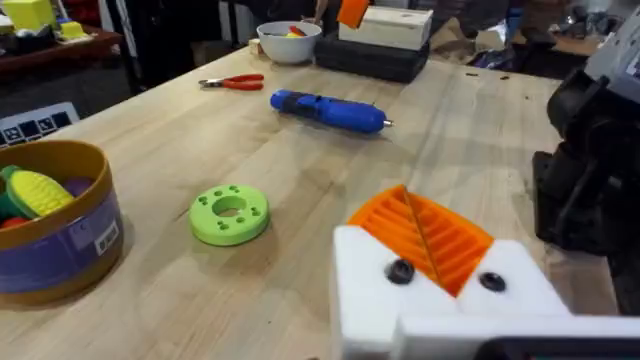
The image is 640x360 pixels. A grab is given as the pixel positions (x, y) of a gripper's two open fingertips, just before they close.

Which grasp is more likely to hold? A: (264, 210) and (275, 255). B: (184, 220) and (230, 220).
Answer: B

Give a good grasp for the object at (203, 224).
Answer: [[231, 259], [233, 213]]

